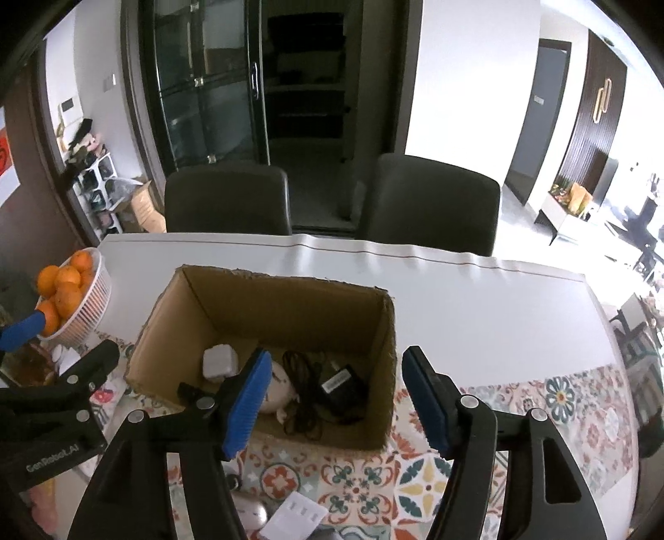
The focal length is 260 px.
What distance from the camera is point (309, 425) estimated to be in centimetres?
27.6

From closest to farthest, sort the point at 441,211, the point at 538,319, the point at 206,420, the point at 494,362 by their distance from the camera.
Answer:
the point at 206,420, the point at 494,362, the point at 538,319, the point at 441,211

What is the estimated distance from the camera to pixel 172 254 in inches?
19.12

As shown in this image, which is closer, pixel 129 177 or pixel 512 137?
pixel 512 137

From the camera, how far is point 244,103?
103.0cm

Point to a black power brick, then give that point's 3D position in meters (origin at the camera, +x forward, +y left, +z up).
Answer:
(342,384), at (0.287, -0.009, -0.116)

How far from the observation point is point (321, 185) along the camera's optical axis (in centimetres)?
203.7

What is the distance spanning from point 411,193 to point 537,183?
8.156ft

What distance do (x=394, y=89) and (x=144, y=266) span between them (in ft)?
4.324

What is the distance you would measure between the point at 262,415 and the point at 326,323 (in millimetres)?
144

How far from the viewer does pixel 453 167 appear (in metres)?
0.576

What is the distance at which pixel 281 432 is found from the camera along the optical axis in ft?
0.881

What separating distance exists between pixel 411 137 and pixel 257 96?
801 mm

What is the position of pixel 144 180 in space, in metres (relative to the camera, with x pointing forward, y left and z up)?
(1.242, 1.272, 0.706)

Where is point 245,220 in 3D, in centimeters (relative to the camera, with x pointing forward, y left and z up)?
(54.9, 20.8, 15.1)

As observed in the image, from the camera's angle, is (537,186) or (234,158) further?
(537,186)

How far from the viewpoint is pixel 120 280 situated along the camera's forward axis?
434 mm

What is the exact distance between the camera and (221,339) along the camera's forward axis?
34.9 centimetres
